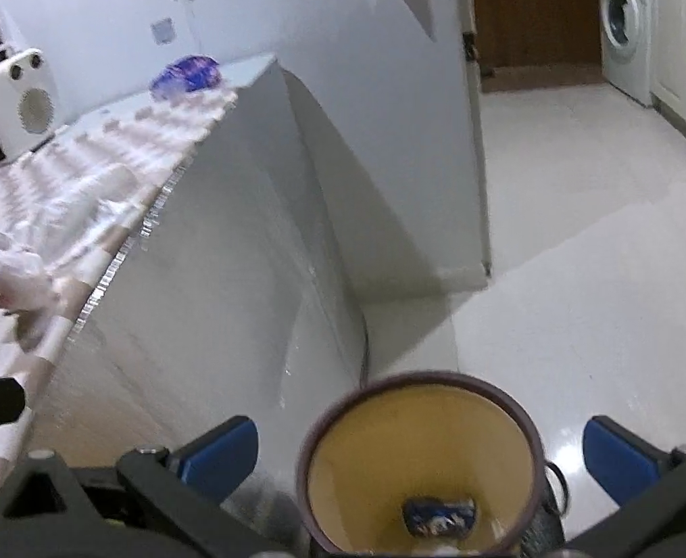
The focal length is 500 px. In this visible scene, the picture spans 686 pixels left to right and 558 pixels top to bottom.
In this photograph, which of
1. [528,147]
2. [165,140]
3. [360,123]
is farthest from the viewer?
[528,147]

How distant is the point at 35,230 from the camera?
439 mm

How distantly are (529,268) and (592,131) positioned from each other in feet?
3.57

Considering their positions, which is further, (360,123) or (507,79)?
(507,79)

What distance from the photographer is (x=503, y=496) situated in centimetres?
56.8

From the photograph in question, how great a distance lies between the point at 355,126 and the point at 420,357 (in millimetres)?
591

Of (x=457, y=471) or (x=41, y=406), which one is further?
(x=457, y=471)

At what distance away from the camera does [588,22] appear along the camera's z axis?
2.61 metres

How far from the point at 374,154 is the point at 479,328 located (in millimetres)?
521

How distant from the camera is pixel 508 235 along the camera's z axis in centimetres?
156.3

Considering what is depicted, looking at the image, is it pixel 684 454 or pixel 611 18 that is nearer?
pixel 684 454

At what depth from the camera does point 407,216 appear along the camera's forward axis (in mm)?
1289

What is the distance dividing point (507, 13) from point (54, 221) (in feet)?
9.90

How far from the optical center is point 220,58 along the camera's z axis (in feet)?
3.52

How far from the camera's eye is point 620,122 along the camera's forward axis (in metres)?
2.09

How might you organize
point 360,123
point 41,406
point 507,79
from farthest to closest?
1. point 507,79
2. point 360,123
3. point 41,406

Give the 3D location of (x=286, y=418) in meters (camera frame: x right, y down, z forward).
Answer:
(-0.088, 0.207, 0.735)

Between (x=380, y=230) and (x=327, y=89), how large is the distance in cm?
40.2

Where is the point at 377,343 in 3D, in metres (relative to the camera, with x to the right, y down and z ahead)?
(0.090, 0.172, 1.329)

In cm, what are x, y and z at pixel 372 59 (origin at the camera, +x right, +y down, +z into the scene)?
(5.3, -48.8, 105.0)

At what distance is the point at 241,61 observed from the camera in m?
1.06

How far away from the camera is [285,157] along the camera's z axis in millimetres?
945

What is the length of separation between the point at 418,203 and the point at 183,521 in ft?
4.06
